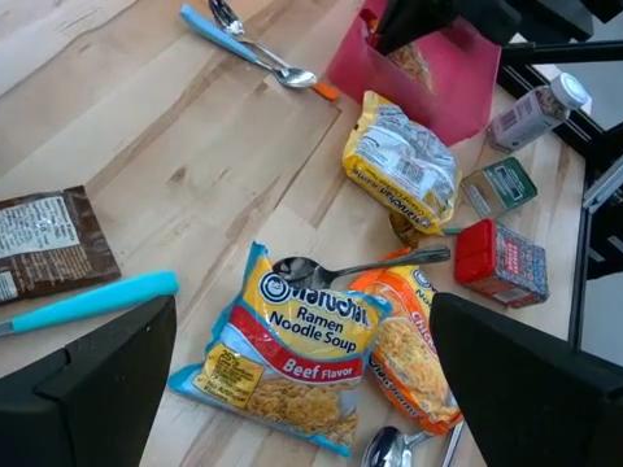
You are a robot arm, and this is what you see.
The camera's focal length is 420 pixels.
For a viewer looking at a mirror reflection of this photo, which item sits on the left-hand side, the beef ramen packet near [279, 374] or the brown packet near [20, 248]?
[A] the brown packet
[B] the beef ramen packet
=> [B]
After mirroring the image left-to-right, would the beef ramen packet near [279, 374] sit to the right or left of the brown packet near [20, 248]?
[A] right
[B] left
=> [B]
